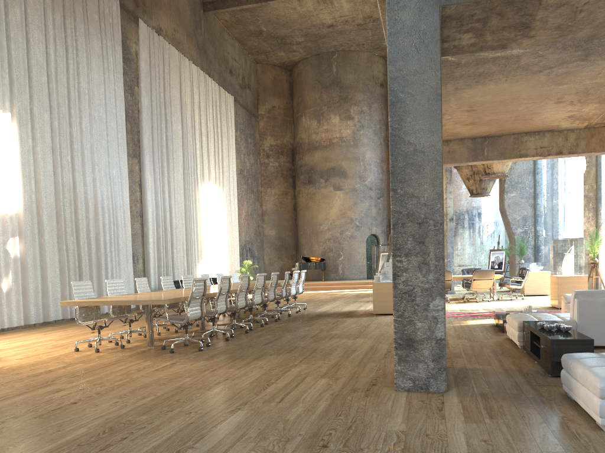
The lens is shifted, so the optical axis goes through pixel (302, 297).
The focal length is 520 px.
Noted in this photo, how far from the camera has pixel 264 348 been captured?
23.8 feet

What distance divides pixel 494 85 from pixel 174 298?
588cm

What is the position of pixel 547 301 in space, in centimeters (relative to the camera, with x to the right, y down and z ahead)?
(642, 12, 1361)

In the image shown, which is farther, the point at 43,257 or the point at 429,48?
the point at 43,257

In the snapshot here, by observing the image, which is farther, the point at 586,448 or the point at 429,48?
the point at 429,48

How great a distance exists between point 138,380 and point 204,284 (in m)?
2.36

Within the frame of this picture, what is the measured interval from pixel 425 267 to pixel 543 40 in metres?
2.66

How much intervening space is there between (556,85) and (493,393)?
6077 mm

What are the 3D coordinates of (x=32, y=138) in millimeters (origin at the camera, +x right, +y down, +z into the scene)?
(-5881, -3449, 11297)

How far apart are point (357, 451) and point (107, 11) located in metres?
14.9

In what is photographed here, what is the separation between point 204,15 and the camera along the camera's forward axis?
20.4 metres

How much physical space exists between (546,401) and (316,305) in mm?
10859

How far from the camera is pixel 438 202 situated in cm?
443

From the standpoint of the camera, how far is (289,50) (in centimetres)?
2509

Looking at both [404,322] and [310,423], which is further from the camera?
[404,322]

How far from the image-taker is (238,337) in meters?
8.50

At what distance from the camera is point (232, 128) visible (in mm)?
22641

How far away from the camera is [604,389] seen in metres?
3.33

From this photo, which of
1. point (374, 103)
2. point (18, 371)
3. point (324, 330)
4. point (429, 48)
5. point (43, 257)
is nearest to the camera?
point (429, 48)

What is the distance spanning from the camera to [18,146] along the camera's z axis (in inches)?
425

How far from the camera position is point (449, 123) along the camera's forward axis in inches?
404

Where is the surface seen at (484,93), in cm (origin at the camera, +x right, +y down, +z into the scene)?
(296, -332, 847)

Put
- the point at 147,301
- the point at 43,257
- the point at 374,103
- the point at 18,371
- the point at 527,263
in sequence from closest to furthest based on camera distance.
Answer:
the point at 18,371
the point at 147,301
the point at 43,257
the point at 374,103
the point at 527,263
